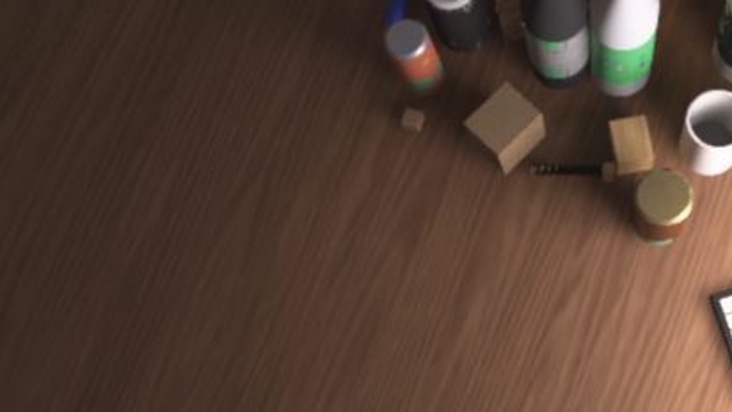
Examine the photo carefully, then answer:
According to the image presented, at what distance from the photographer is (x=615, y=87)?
113.6cm

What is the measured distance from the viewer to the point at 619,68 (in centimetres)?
107.2

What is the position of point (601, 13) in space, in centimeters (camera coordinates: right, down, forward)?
(25.1, -20.8, 98.0)

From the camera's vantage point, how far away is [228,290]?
4.023 feet

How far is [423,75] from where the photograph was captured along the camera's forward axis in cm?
115.3

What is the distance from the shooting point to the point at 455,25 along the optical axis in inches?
44.86

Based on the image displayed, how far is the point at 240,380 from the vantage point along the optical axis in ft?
3.918

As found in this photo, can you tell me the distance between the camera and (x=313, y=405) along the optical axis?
3.820 feet

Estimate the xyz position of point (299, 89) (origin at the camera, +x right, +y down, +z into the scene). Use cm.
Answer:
(-8.6, -15.5, 126.9)

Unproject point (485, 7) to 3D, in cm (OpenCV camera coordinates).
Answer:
(14.9, -24.7, 115.5)

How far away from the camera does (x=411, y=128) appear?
1213 millimetres

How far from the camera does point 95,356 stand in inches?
49.14
